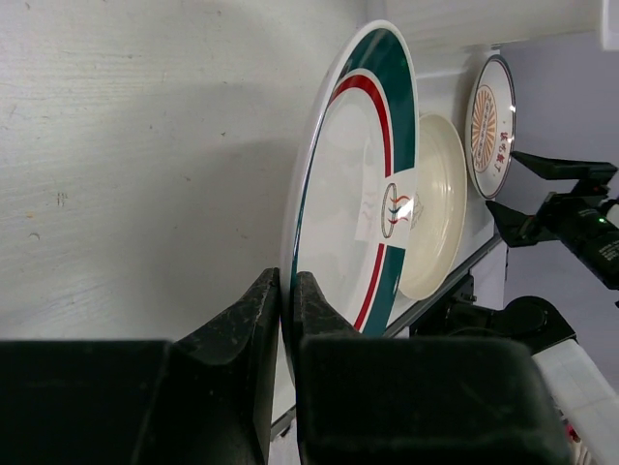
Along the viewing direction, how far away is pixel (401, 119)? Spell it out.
two hundred forty-three millimetres
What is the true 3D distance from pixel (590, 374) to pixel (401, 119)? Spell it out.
three hundred sixty-six millimetres
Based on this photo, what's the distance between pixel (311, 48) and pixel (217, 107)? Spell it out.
one hundred millimetres
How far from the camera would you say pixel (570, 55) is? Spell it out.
five hundred eighty-one millimetres
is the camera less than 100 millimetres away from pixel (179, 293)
no
